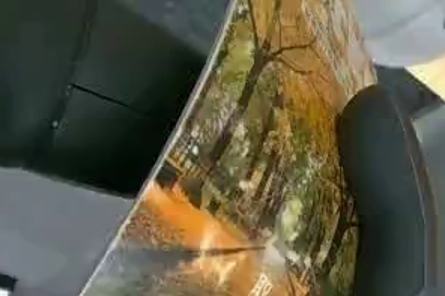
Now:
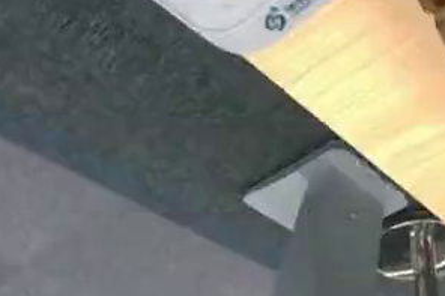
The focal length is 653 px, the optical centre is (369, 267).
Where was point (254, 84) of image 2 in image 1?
hidden
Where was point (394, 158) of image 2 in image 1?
out of view
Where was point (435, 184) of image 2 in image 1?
out of view
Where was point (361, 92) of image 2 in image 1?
out of view
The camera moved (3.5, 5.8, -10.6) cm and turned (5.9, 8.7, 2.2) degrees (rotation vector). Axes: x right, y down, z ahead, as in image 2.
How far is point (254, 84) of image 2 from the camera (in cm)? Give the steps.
Same point in image 1: hidden, so can't triangulate
Depth ≈ 131.9 cm
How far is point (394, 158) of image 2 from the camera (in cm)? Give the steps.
Same point in image 1: out of view, so can't triangulate
Depth ≈ 38.5 cm
